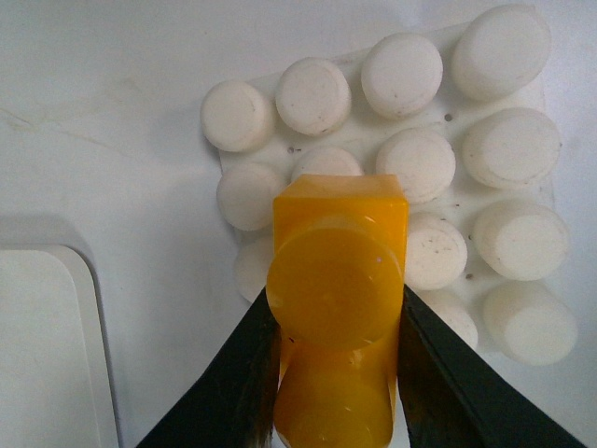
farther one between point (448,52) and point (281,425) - Point (448,52)
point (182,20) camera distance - 16 cm
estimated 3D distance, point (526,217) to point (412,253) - 4 cm
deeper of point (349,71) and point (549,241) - Point (349,71)
